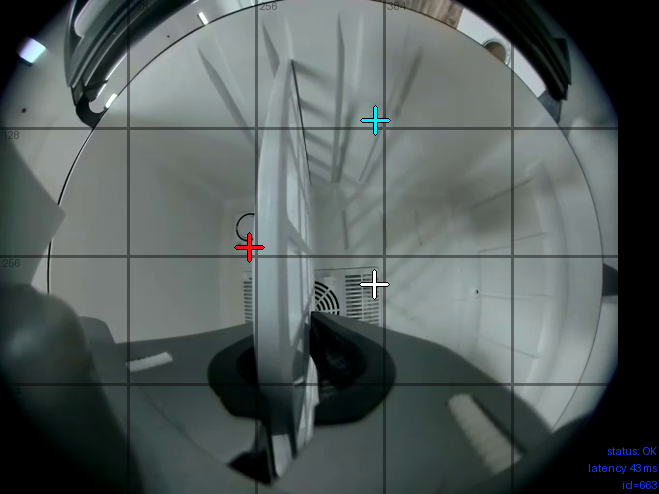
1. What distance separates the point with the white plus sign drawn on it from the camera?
About 196 mm.
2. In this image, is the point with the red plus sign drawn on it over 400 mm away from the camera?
No.
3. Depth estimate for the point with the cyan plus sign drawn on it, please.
About 101 mm.
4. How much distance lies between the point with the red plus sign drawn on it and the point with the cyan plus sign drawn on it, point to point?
About 218 mm.
